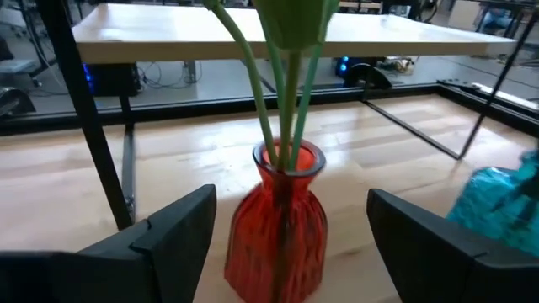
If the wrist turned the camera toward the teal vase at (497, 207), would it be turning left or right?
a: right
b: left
a: right
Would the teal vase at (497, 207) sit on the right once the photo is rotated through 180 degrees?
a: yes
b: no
b: no
